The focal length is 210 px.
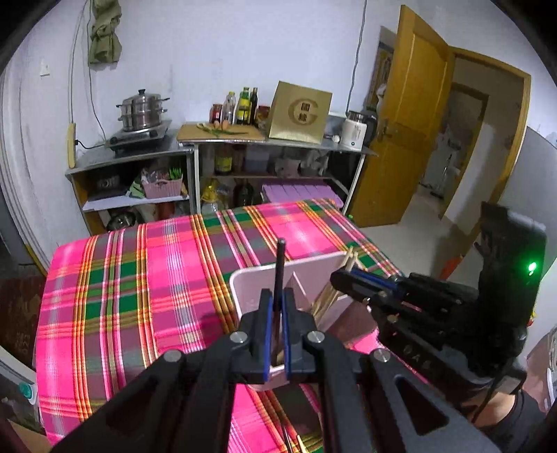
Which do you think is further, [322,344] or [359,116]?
[359,116]

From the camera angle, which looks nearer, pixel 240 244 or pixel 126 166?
pixel 240 244

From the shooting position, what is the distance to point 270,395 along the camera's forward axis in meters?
0.225

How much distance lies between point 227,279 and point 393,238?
1.856 m

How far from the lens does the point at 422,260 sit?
5.331ft

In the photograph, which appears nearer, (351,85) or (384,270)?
(384,270)

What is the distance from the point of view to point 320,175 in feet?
5.105

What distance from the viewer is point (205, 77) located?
100.4 cm

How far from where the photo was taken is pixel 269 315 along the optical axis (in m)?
0.096

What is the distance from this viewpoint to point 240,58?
0.976 metres

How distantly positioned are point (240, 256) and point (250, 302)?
0.183 meters

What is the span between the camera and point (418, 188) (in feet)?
9.464

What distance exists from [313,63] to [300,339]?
5.388 feet

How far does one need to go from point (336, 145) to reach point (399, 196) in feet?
3.301

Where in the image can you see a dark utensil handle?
(279, 272)

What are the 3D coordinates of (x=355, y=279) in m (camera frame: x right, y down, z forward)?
(0.061, 0.031, 0.153)

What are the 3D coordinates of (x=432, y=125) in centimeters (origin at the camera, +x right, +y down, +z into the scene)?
(135.0, -97.6, 127.7)

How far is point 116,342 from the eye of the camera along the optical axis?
0.228 meters
